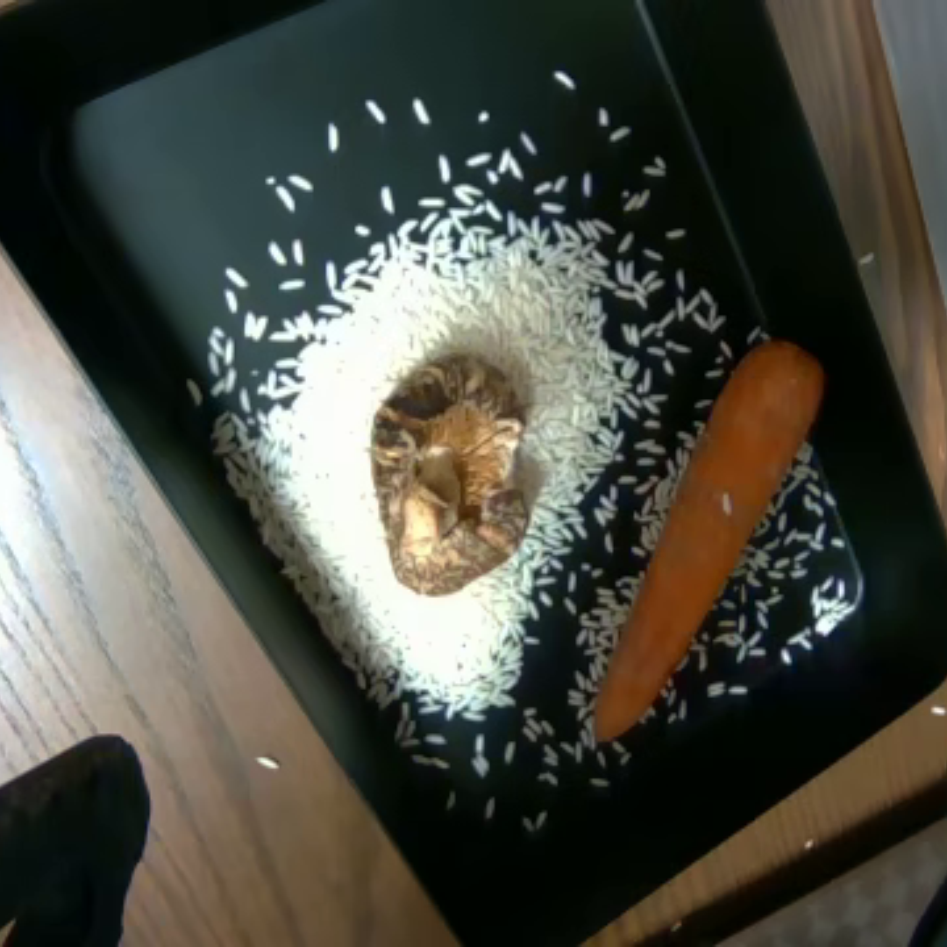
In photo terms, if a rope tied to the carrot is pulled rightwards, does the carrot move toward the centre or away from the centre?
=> away from the centre
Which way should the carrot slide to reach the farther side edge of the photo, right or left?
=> left
